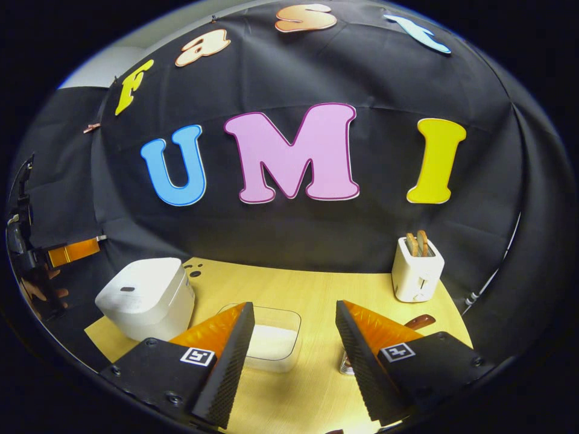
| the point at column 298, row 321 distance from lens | 46 centimeters. |
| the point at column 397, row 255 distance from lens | 56 centimeters. |
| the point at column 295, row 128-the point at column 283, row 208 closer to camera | The point at column 295, row 128. |
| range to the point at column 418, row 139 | 39 centimeters. |
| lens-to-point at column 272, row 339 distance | 39 centimeters. |
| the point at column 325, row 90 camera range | 40 centimeters. |
